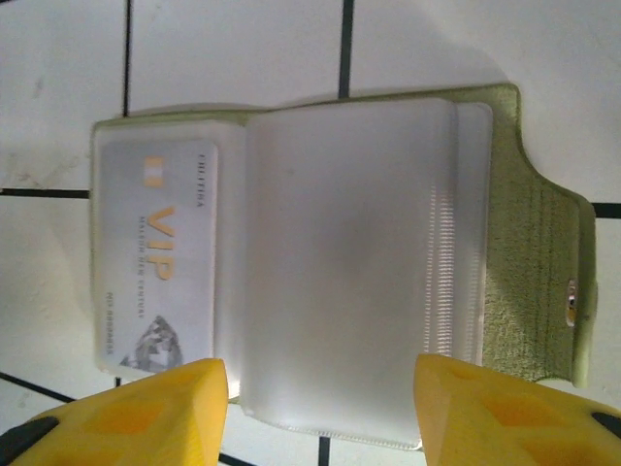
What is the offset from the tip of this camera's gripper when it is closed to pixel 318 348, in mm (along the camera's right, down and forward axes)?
(0, -1, 22)

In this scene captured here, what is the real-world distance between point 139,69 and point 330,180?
104 millimetres

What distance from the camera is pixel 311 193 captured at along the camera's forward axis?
0.379ft

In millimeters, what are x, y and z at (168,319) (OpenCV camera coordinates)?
(-51, 30, 138)

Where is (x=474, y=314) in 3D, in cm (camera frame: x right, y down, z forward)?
(4.3, 2.0, 10.0)

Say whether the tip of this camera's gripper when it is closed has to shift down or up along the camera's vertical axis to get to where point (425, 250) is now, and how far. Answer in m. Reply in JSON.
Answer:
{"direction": "up", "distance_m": 0.031}

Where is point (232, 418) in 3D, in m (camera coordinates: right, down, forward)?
(-0.029, 0.068, 0.143)

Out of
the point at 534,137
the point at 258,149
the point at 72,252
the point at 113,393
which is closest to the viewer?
the point at 113,393

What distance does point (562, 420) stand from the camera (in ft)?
0.20

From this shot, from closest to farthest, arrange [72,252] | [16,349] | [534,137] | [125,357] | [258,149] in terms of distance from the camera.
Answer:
[534,137], [258,149], [125,357], [72,252], [16,349]

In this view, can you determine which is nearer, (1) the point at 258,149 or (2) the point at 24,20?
(1) the point at 258,149

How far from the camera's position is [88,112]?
0.566ft

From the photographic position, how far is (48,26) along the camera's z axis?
7.20 inches

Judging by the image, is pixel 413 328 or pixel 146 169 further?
pixel 146 169

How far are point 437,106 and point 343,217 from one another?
0.04 m

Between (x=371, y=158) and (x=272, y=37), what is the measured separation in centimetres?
6.1

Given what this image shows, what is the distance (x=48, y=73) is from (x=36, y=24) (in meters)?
0.03

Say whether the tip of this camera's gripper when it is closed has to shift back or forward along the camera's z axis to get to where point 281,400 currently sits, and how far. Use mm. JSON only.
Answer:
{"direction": "forward", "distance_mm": 28}

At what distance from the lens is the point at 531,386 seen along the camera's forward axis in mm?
72

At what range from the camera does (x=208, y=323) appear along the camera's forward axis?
0.428 feet

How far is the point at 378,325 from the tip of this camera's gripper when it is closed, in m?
0.03

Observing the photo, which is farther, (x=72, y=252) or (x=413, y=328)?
(x=72, y=252)

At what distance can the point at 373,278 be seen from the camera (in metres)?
0.11

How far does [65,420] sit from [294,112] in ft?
0.31

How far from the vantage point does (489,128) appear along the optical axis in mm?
100

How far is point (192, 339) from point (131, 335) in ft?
0.10

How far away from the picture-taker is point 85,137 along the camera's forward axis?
174 millimetres
